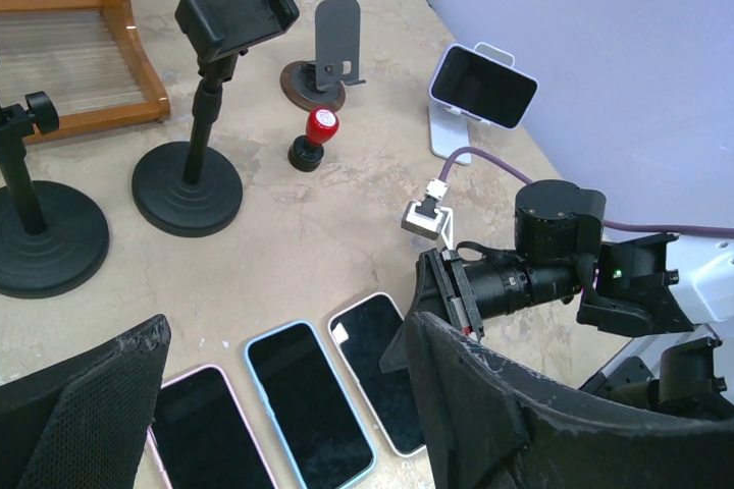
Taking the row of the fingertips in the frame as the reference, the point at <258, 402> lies below it.
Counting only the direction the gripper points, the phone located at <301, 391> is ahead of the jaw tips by 9.2 cm.
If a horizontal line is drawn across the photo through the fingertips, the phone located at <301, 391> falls below it.
